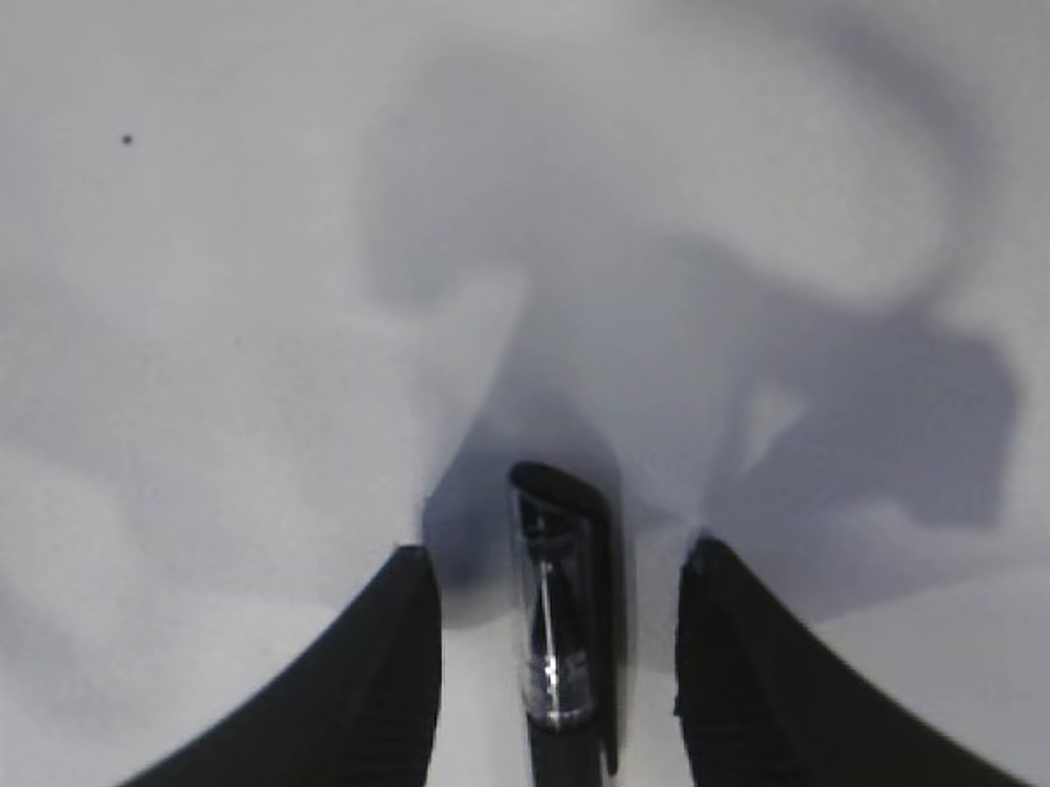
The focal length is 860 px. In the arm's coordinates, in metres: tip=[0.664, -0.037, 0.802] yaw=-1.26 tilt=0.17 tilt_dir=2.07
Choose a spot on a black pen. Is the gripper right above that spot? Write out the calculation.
Black pen: at (561, 651)
Spot straight below the gripper: (555, 568)
Error right in the image: about 0.003 m
Error up in the image: about -0.008 m
Image right, in the arm's axes = (cos(yaw), sin(yaw)) = (cos(-1.26), sin(-1.26)) = (0.306, -0.952)
Image up, in the arm's axes = (-sin(yaw), cos(yaw)) = (0.952, 0.306)
Move = error right * image right + error up * image up = 0.003 * (0.306, -0.952) + (-0.008) * (0.952, 0.306) = (-0.007, -0.005) m
Target = tip + move = (0.664, -0.037) + (-0.007, -0.005) = (0.657, -0.042) m
Length of the move = sqrt((-0.007)^2 + (-0.005)^2) = 0.009 m
Lined up (within 0.02 m)? 0.009 < 0.02, so yes
